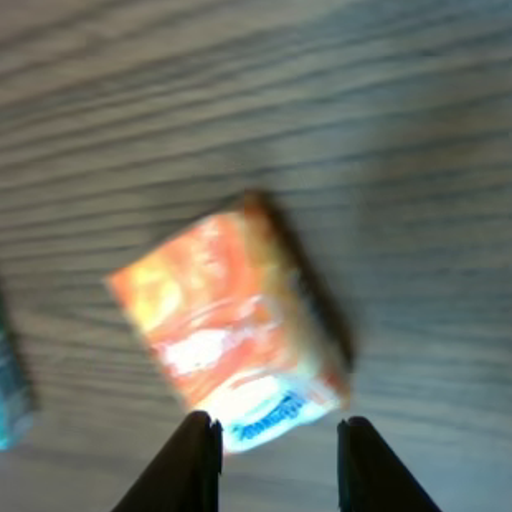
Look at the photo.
The z-distance from the camera to the orange tissue pack seen at (215,294) is 0.162 m.
To fit around the orange tissue pack seen at (215,294), the fingers should spread 0.054 m.
